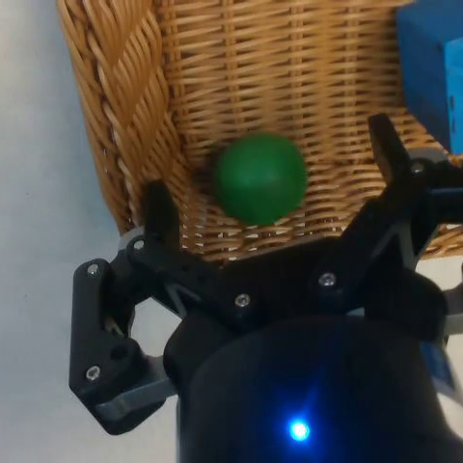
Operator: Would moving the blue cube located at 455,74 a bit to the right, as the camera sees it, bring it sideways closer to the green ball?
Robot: no
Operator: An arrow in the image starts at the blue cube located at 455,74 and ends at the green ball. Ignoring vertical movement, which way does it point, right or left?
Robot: left
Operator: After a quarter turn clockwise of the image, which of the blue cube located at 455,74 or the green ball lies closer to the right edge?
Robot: the blue cube
